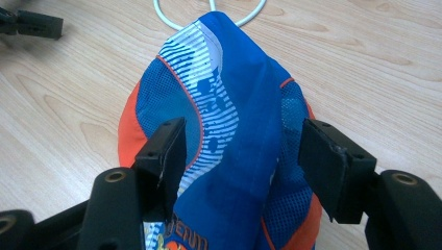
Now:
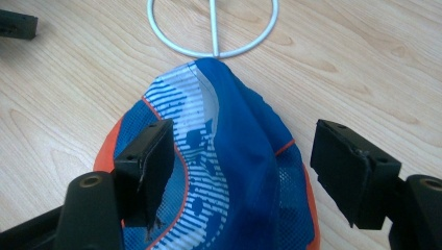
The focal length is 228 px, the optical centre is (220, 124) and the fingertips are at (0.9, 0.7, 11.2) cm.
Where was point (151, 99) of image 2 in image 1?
[164, 55]
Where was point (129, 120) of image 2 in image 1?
[147, 76]
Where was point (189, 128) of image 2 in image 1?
[198, 78]
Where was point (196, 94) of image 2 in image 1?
[202, 47]
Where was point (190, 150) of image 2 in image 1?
[201, 96]
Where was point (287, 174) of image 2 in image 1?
[290, 103]
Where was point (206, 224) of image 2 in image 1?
[222, 155]
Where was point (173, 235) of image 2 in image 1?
[193, 170]
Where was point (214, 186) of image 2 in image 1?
[226, 122]
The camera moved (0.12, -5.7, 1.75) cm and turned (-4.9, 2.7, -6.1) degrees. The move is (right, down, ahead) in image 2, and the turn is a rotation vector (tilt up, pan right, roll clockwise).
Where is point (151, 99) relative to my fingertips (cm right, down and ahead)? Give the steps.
Same point in image 1: (164, 55)
Lens distortion: small
Without the rotation = (164, 55) rotated by (4.9, -2.7, 6.1) degrees = (160, 26)
Parallax in y = 26 - 99 = -73 px
Pixels from centre = 26 - 124 = -98 px
Depth = (focal length * move down - pixels from centre * move ahead) / parallax = (228 * (-5.7) - (-98) * 1.75) / (-73) = (-1299.6 - (-171.5)) / (-73) = -1128.1 / (-73) = 15.5 cm
Right of the camera = (x - centre x) * depth / focal length = (151 - 220) * 15.5 / 228 = -4.7 cm
Down from the camera = (y - centre y) * depth / focal length = (99 - 124) * 15.5 / 228 = -1.7 cm
From the fingertips = (right, down, depth) - fingertips = (-4.7, -1.7, 15.5) - (0.9, 0.7, 11.2) = (-5.6, -2.4, 4.3) cm
Is that point where the fingertips would close? no
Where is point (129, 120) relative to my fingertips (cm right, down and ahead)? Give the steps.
Same point in image 1: (147, 76)
Lens distortion: small
Without the rotation = (147, 76) rotated by (4.9, -2.7, 6.1) degrees = (140, 46)
Parallax in y = 46 - 120 = -74 px
Pixels from centre = 46 - 124 = -78 px
Depth = (focal length * move down - pixels from centre * move ahead) / parallax = (228 * (-5.7) - (-78) * 1.75) / (-74) = (-1299.6 - (-136.5)) / (-74) = -1163.1 / (-74) = 15.7 cm
Right of the camera = (x - centre x) * depth / focal length = (129 - 220) * 15.7 / 228 = -6.3 cm
Down from the camera = (y - centre y) * depth / focal length = (120 - 124) * 15.7 / 228 = -0.3 cm
From the fingertips = (right, down, depth) - fingertips = (-6.3, -0.3, 15.7) - (0.9, 0.7, 11.2) = (-7.2, -1.0, 4.5) cm
Is that point where the fingertips would close? no
